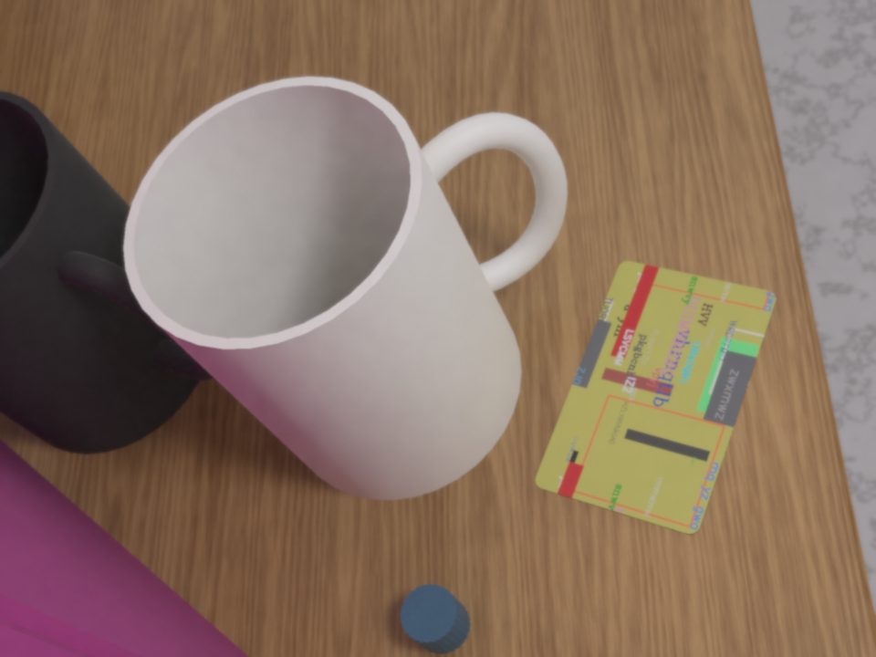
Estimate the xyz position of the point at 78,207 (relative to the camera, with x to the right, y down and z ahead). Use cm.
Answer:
(-11.1, -3.7, 35.8)

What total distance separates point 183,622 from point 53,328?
10.1cm

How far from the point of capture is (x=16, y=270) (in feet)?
1.120

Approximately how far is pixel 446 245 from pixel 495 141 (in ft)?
0.110

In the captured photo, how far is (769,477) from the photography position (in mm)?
352

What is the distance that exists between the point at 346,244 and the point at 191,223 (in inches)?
2.62

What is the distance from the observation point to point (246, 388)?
0.316 m

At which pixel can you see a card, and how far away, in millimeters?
(657, 395), 374 millimeters

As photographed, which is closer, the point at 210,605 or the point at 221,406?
the point at 210,605

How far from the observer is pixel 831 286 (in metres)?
1.168

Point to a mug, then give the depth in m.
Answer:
(62, 327), 0.365 m

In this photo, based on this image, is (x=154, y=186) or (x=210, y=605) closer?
(x=154, y=186)

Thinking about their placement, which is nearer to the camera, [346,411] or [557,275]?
[346,411]

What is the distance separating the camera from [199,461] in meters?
0.413

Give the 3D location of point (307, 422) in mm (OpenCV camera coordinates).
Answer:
(-37, 26, 330)

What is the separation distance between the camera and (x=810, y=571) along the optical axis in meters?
0.336

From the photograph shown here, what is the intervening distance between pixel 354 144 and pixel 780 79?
41.73 inches

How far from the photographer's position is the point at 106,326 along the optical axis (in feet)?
1.244

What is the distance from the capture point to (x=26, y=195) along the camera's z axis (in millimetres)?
422
